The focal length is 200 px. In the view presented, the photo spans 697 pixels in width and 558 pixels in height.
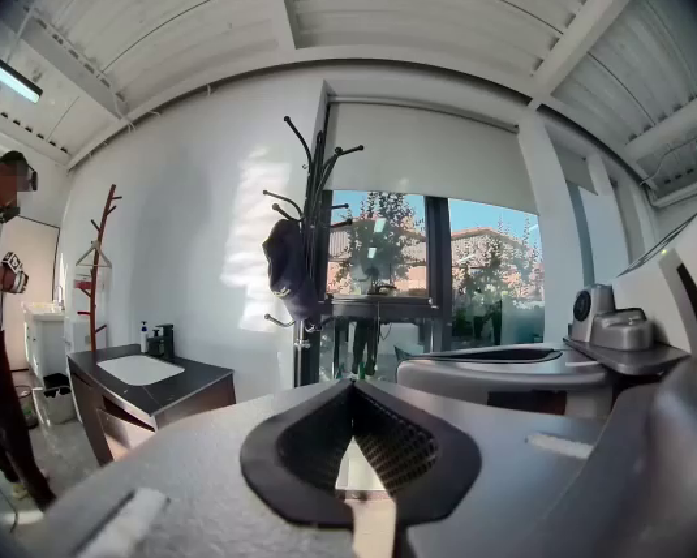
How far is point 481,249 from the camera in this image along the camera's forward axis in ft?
3.752

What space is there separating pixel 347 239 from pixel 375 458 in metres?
1.120

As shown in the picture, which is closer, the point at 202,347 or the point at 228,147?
the point at 202,347

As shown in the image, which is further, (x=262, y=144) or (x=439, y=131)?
(x=439, y=131)

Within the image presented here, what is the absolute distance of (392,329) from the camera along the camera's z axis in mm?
1187

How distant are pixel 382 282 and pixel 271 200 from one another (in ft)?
2.403

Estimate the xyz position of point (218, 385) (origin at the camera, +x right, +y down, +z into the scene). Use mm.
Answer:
(-546, 441, 669)

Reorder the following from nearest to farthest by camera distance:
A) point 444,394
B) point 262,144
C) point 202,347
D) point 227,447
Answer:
point 227,447 < point 444,394 < point 202,347 < point 262,144

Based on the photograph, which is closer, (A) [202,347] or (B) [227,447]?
(B) [227,447]

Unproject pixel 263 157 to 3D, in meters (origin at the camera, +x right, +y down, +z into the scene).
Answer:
(-0.455, -0.664, 0.927)

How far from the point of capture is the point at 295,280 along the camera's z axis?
50.5cm

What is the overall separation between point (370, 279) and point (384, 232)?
0.977ft

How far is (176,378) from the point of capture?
23.20 inches

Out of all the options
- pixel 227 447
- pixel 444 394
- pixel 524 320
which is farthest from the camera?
pixel 524 320

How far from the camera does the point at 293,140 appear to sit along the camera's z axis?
0.938m

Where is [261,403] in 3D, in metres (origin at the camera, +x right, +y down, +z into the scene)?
(-0.038, 0.054, 0.073)

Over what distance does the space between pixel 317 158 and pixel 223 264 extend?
643 mm

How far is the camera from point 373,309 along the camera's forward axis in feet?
3.502

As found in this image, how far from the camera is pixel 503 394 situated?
58 millimetres

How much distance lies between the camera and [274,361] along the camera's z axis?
0.799 meters

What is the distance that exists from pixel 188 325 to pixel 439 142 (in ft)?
6.085

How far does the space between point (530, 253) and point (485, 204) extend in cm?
58.2

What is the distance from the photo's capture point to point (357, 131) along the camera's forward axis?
1.131m
